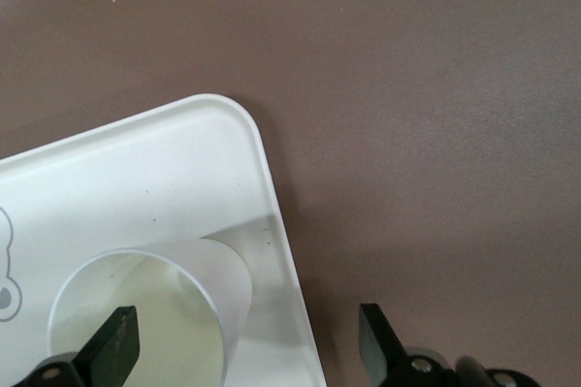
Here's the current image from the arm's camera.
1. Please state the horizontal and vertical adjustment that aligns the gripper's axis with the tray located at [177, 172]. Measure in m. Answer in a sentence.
In the gripper's own frame, pointing the fingers straight at the tray located at [177, 172] calls for a shift of 0.047 m to the left and 0.053 m up.
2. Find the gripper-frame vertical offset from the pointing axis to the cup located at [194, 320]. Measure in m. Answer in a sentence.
The gripper's vertical error to the cup located at [194, 320], expressed in its own frame, is 0.034 m down.
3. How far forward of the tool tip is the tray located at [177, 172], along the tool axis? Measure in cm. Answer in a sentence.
Along where the gripper points, the separation between its tips and the tray located at [177, 172] is 7.2 cm.
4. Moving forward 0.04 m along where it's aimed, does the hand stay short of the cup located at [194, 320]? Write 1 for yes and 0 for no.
1
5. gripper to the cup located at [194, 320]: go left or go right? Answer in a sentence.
To grasp the cup located at [194, 320], the jaws have to slide left.
